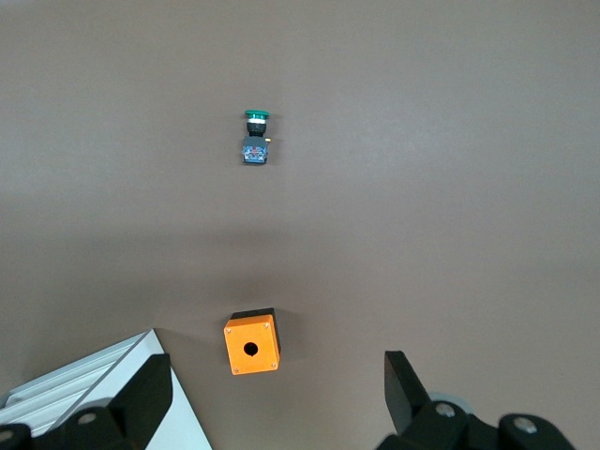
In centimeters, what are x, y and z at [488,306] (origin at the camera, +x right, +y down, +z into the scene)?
(30.9, 13.2, 59.8)

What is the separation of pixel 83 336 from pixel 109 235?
18.6cm

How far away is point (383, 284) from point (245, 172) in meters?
0.29

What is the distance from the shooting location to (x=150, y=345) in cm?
58.6

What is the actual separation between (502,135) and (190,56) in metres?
0.50

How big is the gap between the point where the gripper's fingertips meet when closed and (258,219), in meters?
0.43

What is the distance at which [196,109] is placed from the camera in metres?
0.57

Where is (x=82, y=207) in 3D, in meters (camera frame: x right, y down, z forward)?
(-0.364, -0.031, 0.595)

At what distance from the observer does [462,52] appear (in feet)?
1.79

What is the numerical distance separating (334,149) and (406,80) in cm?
15.1

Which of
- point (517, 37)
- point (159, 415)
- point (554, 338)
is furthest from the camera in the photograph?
point (554, 338)

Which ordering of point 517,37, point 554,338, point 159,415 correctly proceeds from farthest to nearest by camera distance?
point 554,338 > point 517,37 > point 159,415

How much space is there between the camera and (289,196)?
1.911 ft

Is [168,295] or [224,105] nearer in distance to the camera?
[224,105]

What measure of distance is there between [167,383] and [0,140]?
2.125ft

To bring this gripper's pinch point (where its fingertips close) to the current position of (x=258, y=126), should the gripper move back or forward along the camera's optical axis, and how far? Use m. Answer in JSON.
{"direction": "forward", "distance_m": 0.380}

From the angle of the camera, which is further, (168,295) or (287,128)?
(168,295)

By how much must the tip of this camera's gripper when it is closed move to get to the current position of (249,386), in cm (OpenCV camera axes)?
(-8.1, 22.0, 46.6)

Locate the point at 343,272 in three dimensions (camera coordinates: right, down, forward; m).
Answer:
(0.068, 0.075, 0.597)

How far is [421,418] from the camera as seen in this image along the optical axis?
103 millimetres

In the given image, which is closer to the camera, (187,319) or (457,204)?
(457,204)

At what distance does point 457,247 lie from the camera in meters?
0.59

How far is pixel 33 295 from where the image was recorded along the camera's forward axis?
0.62 meters

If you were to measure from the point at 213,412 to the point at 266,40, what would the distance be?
627 mm

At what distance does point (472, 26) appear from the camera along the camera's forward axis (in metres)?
0.54

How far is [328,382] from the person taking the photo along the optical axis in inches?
24.59

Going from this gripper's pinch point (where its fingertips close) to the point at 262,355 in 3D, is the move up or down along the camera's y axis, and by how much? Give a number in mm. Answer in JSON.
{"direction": "down", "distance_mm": 138}
